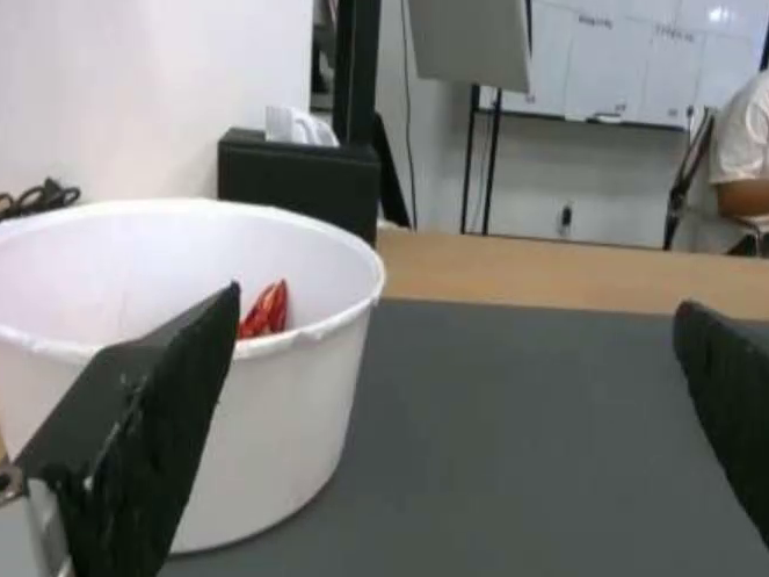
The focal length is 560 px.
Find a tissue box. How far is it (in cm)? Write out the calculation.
Location: (325, 182)
Endpoints: (218, 172), (378, 197)
Size in the image = sqrt((378 - 218)^2 + (197 - 172)^2) = 162 px
Physical size: about 19.8 cm
Depth = focal length * physical size / size in the image = 560 * 19.8 / 162 = 68.4 cm
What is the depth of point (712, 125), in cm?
213.5
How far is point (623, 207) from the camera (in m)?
3.357
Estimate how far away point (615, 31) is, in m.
2.896
